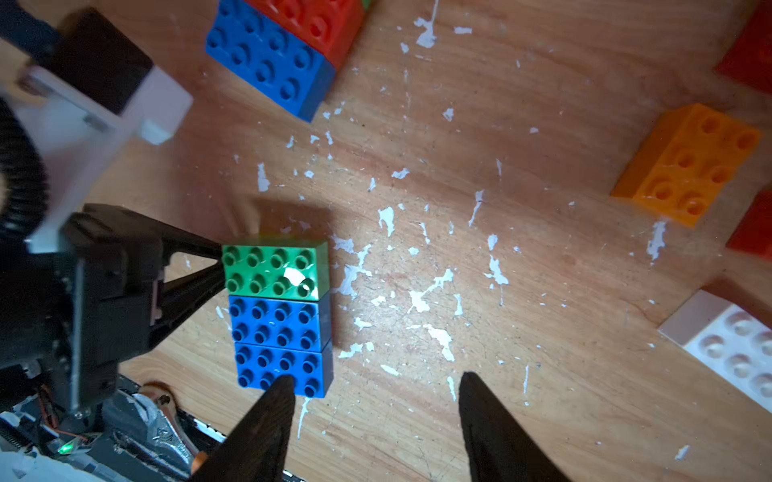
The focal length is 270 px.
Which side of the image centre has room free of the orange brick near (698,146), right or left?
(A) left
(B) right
A
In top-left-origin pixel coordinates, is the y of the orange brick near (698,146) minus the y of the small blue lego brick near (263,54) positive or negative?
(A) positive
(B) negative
A
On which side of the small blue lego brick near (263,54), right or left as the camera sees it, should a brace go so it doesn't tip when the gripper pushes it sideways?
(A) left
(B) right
A
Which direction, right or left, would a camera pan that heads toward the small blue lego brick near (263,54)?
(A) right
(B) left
B
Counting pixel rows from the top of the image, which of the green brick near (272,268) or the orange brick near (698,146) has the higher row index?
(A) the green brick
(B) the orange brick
A
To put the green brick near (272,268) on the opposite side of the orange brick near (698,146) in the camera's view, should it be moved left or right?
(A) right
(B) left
A
